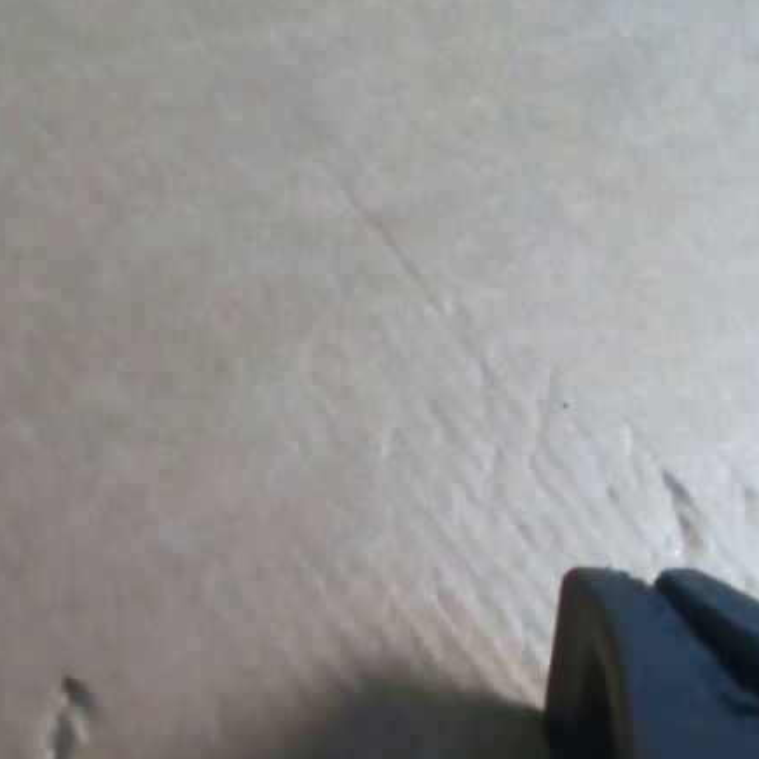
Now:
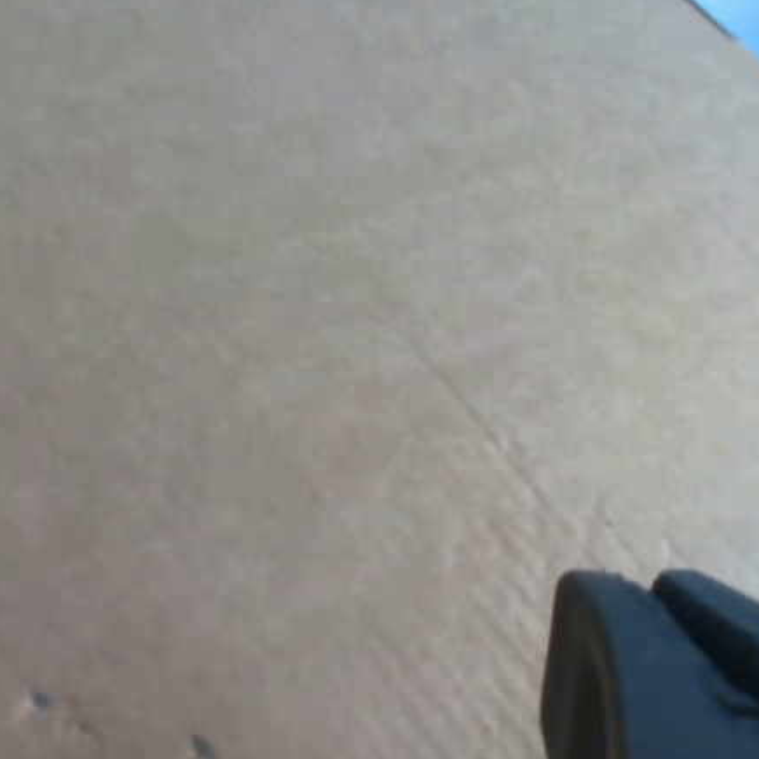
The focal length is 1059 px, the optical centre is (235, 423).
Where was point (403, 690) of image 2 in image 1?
[331, 610]
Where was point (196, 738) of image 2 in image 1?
[68, 682]
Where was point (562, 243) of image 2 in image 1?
[513, 70]
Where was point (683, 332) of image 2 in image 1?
[643, 183]
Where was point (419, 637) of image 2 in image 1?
[349, 544]
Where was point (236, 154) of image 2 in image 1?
out of view
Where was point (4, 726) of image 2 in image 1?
out of view
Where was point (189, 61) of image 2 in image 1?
out of view
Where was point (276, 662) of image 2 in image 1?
[173, 579]
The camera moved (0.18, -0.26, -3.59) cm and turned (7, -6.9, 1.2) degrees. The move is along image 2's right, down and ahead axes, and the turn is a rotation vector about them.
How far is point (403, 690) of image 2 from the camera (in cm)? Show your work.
Same point in image 1: (331, 610)
Lens distortion: small
With the camera's turn undone = (331, 610) rotated by (-7, 6.9, -1.2) degrees = (472, 749)
Disparity in x = 472 - 403 = 69 px
Pixels from centre = 472 - 235 = 237 px
Depth = (focal length * move right - pixels from centre * move ahead) / disparity = (1059 * 0.18 - 237 * (-3.59)) / 69 = (190.62 - (-850.83)) / 69 = 1041.45 / 69 = 15.1 cm
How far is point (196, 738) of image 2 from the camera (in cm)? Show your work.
Same point in image 1: (68, 682)
Lens distortion: small
With the camera's turn undone = (68, 682) rotated by (-7, 6.9, -1.2) degrees = (200, 823)
Disparity in y = 823 - 738 = 85 px
Pixels from centre = 823 - 423 = 400 px
Depth = (focal length * move down - pixels from centre * move ahead) / disparity = (1059 * (-0.26) - 400 * (-3.59)) / 85 = (-275.34 - (-1436)) / 85 = 1160.66 / 85 = 13.7 cm
